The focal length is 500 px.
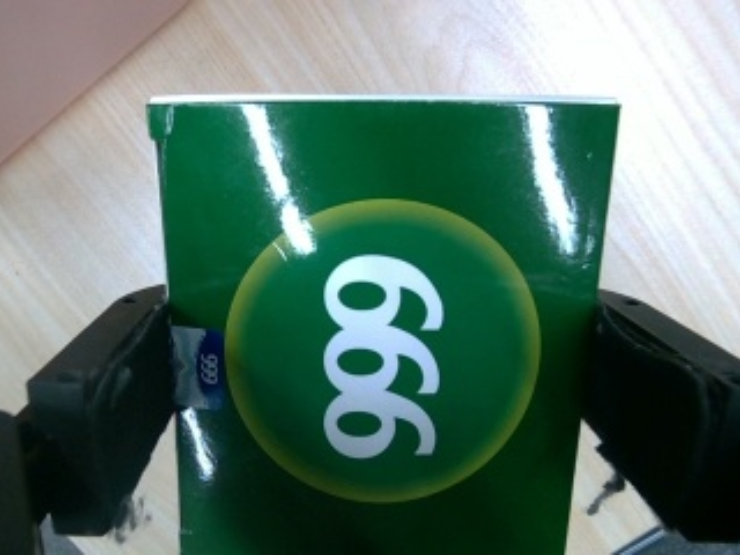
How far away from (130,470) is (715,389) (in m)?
0.080

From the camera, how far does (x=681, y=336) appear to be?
78mm

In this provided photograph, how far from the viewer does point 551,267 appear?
0.083 m

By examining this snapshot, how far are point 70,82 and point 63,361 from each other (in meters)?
0.141

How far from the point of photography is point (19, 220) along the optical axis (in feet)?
0.606

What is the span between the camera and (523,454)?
0.089 m

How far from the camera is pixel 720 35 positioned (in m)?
0.196

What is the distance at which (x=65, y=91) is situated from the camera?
166mm

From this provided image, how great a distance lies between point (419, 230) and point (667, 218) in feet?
0.552

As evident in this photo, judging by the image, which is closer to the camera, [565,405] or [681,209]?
[565,405]

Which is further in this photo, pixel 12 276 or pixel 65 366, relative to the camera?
pixel 12 276

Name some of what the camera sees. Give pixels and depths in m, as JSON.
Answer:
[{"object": "box", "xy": [380, 336], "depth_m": 0.084}]

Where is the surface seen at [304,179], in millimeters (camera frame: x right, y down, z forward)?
(-11, -16, 79)

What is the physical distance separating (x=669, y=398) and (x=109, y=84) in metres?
0.196

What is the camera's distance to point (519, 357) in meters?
0.086

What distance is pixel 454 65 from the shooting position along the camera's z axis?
0.189 metres

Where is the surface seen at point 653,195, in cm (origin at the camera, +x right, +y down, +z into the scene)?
(11.0, -3.2, 20.6)

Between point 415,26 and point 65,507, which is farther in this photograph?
point 415,26
